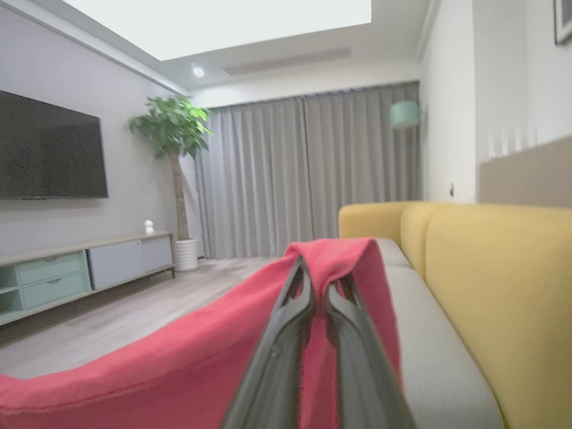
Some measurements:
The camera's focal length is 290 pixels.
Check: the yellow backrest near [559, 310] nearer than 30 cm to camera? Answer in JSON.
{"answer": false}

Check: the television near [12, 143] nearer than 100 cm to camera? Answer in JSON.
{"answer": false}

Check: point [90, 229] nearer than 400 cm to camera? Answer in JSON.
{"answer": true}

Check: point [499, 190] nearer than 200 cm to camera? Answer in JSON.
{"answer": true}

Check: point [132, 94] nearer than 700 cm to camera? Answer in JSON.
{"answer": true}

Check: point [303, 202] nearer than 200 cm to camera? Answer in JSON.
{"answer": false}

